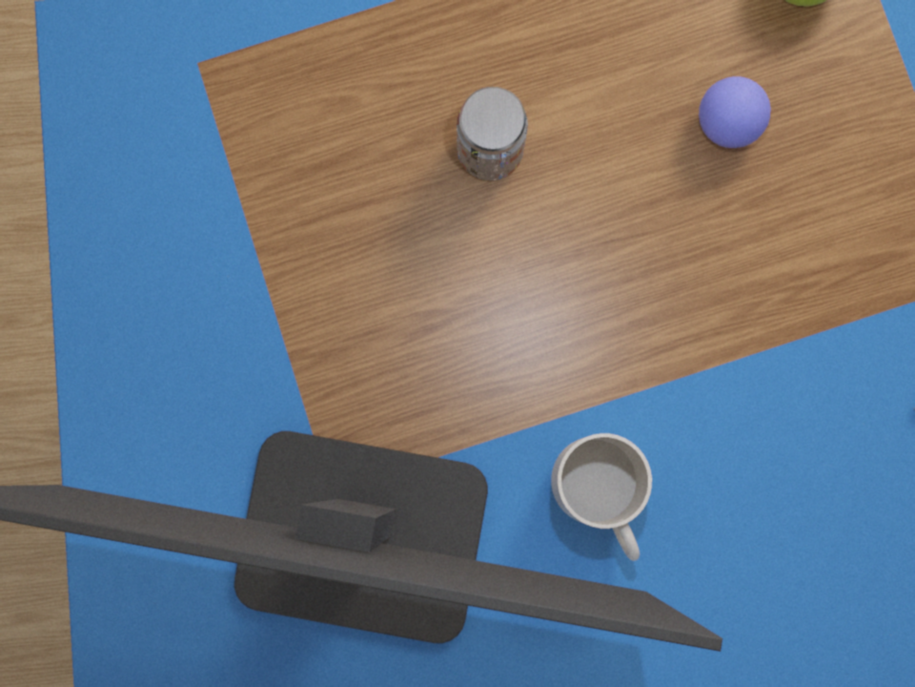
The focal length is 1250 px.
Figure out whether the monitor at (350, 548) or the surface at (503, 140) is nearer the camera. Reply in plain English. Looking at the surface at (503, 140) and the monitor at (350, 548), what sits nearer the lens is the monitor at (350, 548).
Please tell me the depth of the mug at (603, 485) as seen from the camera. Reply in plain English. In camera coordinates, the mug at (603, 485) has a depth of 117.8 cm.
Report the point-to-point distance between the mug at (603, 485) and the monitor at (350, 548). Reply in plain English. The vector from the mug at (603, 485) to the monitor at (350, 548) has a length of 35.2 cm.
